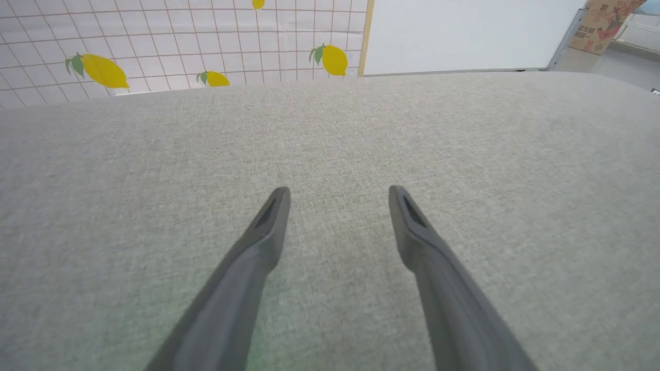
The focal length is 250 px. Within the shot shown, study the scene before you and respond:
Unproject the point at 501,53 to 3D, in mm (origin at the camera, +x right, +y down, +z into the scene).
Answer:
(810, -574, 1148)

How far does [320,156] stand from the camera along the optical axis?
0.526 feet

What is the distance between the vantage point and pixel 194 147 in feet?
0.522

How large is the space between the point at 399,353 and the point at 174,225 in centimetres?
10.4

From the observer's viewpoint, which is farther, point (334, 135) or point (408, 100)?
point (408, 100)

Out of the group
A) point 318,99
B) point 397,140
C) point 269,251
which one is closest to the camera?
point 269,251

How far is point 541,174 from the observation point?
0.529 feet

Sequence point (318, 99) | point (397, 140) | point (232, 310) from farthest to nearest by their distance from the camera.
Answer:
point (318, 99)
point (397, 140)
point (232, 310)

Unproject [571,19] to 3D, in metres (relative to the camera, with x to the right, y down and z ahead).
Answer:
(1.170, -0.754, 1.137)

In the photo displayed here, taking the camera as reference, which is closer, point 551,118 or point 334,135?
point 334,135

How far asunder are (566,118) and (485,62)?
1.153 m

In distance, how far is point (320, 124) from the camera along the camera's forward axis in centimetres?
19.2

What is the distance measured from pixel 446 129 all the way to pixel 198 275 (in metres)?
0.194

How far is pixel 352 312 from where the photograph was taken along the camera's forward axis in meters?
0.089

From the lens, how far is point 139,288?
0.293 ft

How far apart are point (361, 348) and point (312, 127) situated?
14.3 centimetres

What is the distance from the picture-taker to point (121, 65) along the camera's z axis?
595 mm

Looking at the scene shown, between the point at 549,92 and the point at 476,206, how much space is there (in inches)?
10.73

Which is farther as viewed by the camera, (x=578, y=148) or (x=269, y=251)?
(x=578, y=148)

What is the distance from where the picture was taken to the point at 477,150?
0.179m

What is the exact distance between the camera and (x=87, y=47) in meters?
0.549

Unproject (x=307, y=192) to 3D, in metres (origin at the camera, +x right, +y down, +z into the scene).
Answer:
(-0.011, 0.009, 0.134)

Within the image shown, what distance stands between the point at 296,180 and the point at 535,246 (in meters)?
0.124
